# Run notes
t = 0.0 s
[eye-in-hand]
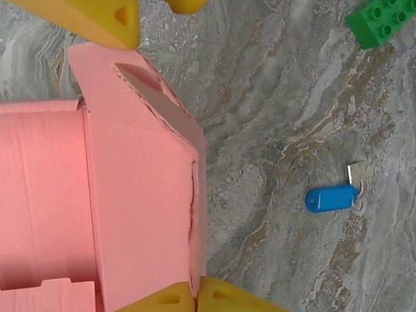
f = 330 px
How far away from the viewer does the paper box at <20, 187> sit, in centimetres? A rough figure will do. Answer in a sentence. I'd say 21 cm.
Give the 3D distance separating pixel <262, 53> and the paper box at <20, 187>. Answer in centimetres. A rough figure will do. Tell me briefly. ~20 cm
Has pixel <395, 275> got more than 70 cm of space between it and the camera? No
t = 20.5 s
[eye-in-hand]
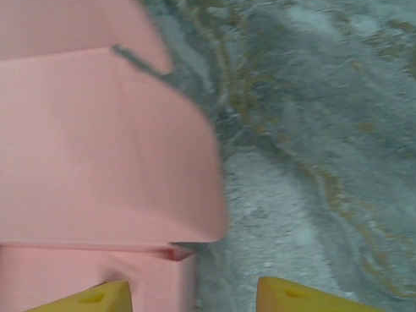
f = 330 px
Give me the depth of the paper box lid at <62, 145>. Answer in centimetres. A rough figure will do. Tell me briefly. 14 cm.
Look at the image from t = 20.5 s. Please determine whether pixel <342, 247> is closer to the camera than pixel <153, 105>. No
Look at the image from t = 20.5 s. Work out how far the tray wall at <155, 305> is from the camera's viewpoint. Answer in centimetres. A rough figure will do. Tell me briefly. Roughly 20 cm from the viewpoint.
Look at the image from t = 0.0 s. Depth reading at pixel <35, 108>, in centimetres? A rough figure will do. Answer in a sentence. I'd estimate 17 cm.
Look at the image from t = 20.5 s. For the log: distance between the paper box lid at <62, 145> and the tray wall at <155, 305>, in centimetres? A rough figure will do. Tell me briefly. roughly 12 cm
